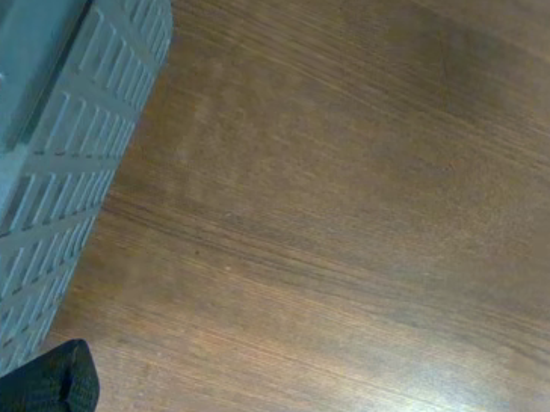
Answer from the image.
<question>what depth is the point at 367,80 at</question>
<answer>About 42.6 cm from the camera.</answer>
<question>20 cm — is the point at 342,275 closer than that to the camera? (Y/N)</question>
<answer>N</answer>
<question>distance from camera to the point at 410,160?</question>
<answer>43.0 cm or so.</answer>
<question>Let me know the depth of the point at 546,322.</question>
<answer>Close to 43.7 cm.</answer>
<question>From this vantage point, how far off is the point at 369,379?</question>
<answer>Maybe 43.7 cm.</answer>
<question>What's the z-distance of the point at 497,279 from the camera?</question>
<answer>The point at 497,279 sits about 43.5 cm away.</answer>
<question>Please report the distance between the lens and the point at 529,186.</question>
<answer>About 43.1 cm.</answer>
